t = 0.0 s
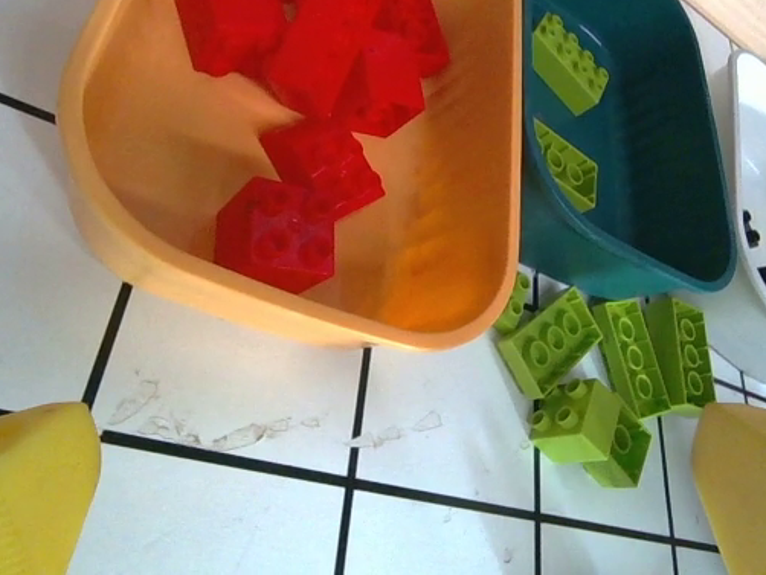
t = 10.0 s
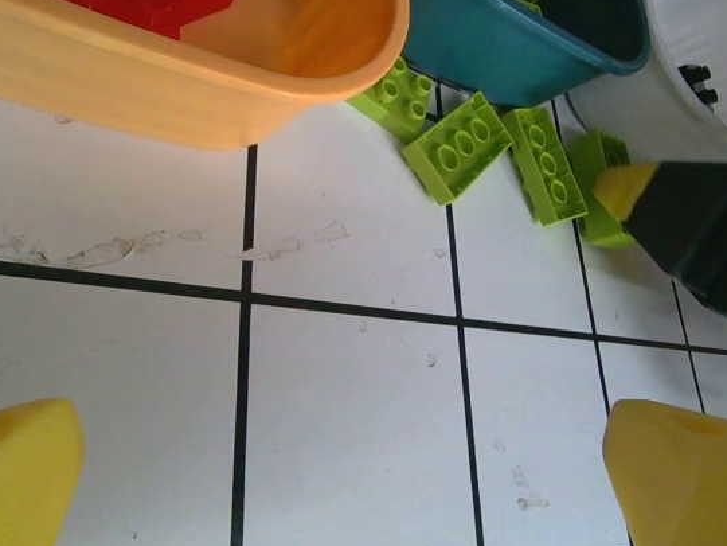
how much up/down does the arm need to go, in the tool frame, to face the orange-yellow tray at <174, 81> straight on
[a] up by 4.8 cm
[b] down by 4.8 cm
a
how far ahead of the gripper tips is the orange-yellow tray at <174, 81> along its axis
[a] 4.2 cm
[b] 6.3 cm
b
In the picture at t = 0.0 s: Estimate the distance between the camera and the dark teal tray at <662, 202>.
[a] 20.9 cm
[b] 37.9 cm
b
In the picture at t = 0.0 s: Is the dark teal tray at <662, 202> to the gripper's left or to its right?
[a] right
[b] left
a
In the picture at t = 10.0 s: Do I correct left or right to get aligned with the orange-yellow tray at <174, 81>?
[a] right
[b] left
b
